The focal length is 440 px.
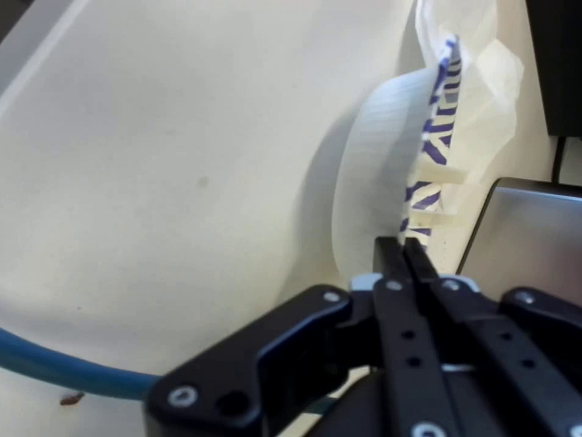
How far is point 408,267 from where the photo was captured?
0.462 feet

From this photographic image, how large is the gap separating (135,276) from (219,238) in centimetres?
3.8

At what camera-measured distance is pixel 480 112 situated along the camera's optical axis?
0.33m

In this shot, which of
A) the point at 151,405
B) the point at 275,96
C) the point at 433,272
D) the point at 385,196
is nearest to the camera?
the point at 151,405

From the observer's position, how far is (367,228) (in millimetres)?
184

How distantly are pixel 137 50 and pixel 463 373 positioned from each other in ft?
0.44

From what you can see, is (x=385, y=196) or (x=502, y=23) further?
(x=502, y=23)

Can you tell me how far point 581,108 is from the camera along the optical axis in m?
0.47

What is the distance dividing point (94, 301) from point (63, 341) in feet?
0.05

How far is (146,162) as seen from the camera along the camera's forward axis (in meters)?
0.16

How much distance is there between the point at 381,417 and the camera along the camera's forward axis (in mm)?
81

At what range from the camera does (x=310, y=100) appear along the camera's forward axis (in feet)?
0.70

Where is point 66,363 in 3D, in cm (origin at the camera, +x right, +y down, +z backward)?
(-6.7, 4.3, -13.6)

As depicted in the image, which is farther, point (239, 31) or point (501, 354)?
point (239, 31)

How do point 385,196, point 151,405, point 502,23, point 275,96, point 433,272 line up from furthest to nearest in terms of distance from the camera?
1. point 502,23
2. point 275,96
3. point 385,196
4. point 433,272
5. point 151,405

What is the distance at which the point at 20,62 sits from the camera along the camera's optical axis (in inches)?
5.12

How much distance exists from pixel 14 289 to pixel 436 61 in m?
0.24

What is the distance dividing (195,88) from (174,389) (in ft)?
0.37

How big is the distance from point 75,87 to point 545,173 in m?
0.59

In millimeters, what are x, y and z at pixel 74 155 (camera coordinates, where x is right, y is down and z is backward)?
(-66, -19, -141)

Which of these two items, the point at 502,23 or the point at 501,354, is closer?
the point at 501,354

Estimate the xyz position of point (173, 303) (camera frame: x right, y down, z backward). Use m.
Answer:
(-0.046, 0.033, -0.177)

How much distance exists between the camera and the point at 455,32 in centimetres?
29.4
